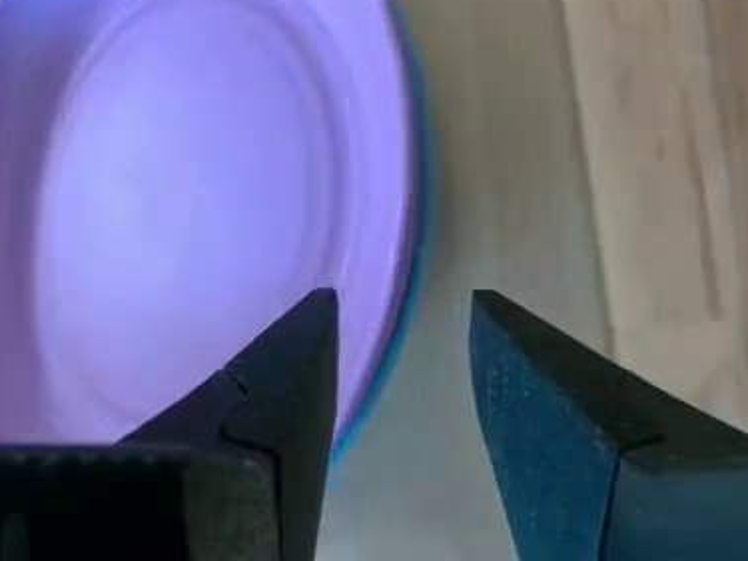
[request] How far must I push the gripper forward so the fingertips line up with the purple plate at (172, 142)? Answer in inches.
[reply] About 3.2 inches.
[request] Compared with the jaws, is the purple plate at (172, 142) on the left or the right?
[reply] I'd say left.
